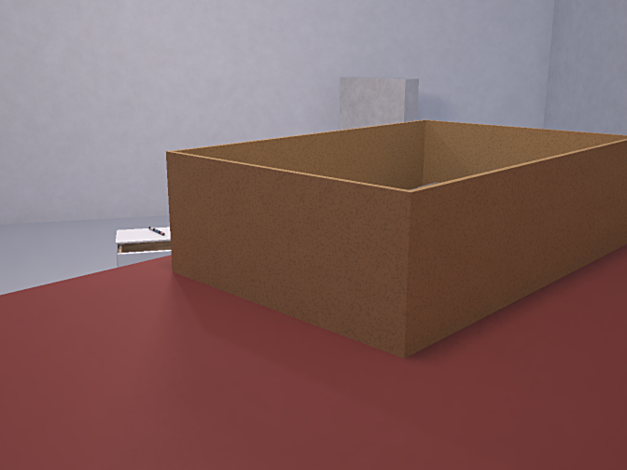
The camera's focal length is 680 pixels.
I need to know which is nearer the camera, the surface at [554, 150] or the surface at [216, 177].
surface at [216, 177]
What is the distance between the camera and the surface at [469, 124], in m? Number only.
1.256
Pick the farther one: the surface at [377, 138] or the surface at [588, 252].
surface at [377, 138]
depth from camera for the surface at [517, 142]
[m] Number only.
1.198
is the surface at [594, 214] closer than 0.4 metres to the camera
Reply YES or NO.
NO
